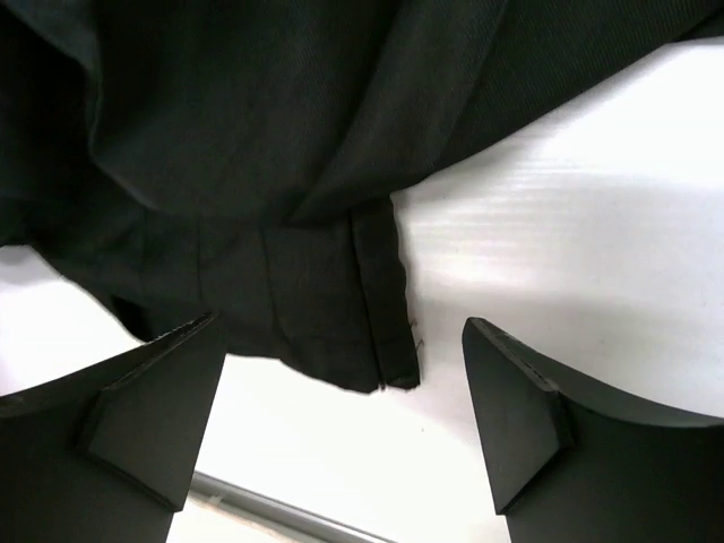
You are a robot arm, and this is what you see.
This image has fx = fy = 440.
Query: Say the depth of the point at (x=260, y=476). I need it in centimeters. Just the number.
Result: 32.8
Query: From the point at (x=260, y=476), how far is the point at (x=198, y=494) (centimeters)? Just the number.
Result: 8.7
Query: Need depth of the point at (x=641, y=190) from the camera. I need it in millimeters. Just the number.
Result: 166
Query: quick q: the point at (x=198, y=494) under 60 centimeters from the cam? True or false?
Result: true
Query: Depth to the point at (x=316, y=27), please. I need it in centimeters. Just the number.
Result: 13.2
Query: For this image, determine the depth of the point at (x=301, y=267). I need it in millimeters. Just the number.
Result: 218
